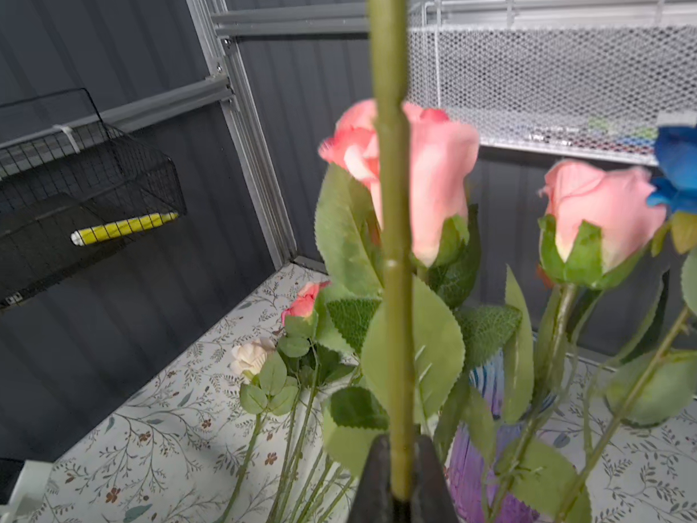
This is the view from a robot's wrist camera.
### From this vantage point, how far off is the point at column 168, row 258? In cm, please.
75.6cm

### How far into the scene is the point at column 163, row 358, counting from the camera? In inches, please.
31.5in

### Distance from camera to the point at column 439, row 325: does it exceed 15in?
no

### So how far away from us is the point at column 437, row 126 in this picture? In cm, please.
13.7cm

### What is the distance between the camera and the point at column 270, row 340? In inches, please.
28.7in

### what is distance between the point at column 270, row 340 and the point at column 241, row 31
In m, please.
0.501m

